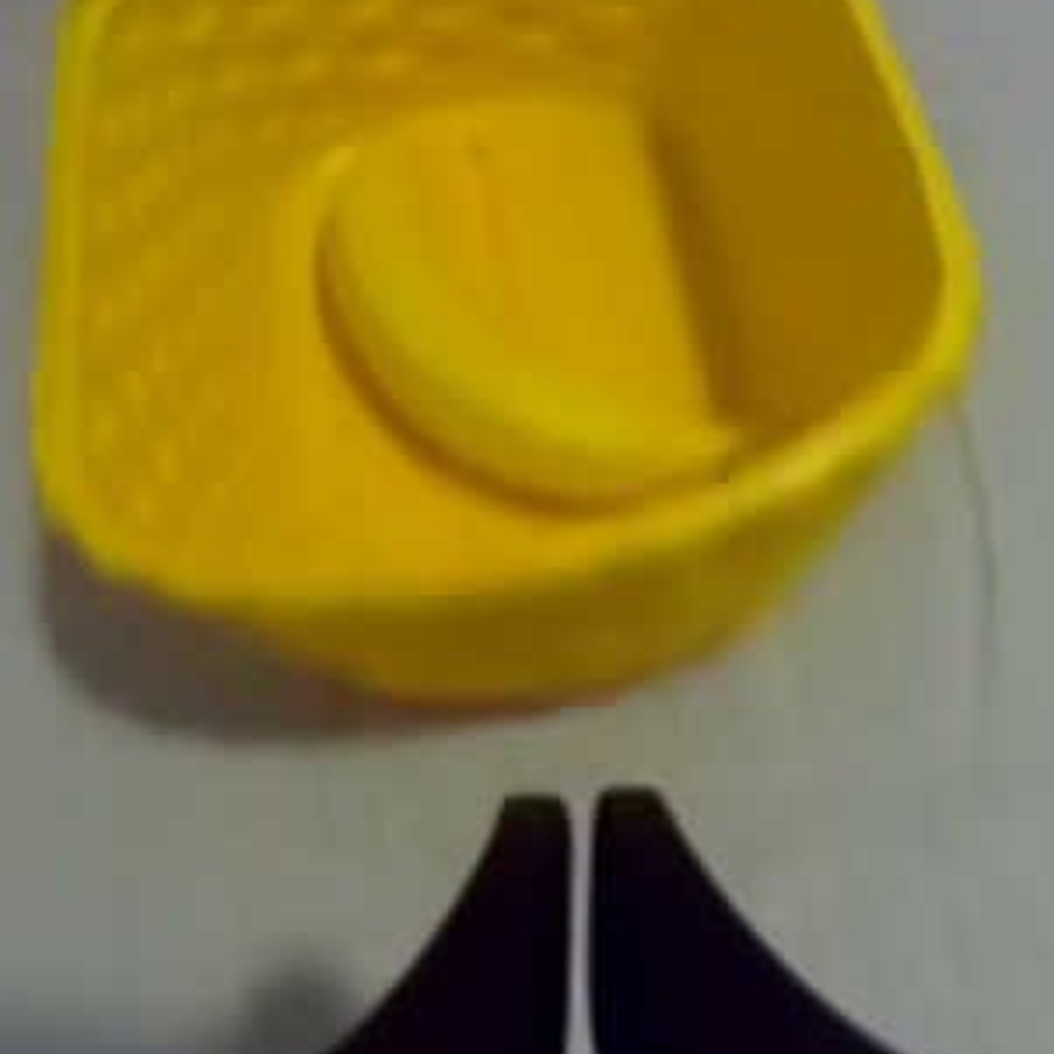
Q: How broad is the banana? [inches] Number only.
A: 3.9
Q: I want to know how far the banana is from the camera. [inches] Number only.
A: 15.1
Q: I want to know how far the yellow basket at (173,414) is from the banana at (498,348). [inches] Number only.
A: 3.9
